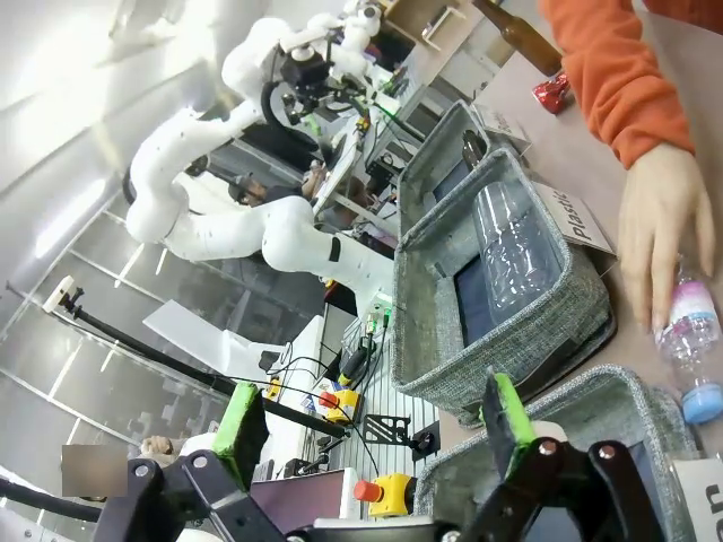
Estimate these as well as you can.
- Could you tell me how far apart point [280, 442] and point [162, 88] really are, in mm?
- Approximately 3893 mm
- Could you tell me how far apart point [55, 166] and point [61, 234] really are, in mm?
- Approximately 757 mm
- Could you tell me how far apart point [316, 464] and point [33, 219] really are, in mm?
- Approximately 3333 mm
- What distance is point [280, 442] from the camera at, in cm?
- Approximately 109.9 cm
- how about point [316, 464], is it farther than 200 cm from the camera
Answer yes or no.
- No
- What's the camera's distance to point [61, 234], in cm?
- Approximately 316.3 cm
